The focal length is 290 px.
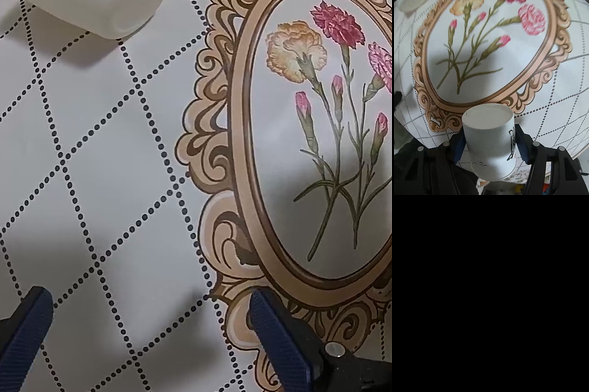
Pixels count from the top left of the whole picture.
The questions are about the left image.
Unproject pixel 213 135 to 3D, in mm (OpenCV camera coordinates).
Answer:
(11, -34, 164)

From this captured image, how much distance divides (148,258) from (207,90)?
0.103 meters

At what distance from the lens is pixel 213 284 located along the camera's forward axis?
0.527 feet

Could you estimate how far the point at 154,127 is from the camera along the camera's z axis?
162 mm

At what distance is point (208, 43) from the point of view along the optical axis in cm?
16.8

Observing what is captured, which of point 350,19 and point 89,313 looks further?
point 350,19

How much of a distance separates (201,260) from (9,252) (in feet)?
0.388

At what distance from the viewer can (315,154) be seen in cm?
17.0

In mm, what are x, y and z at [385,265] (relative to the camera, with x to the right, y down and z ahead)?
(137, 46, 171)

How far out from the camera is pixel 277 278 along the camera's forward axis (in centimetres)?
16.4

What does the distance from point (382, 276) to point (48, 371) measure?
0.781 feet

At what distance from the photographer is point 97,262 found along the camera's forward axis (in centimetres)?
15.5

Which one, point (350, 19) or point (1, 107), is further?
point (350, 19)

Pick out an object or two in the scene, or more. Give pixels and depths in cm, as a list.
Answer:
- patterned tablecloth (99, 170): 15.8 cm

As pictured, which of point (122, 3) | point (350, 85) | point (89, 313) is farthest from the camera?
point (350, 85)

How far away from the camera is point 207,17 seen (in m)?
0.168

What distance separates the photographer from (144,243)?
0.519 ft

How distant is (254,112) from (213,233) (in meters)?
0.075
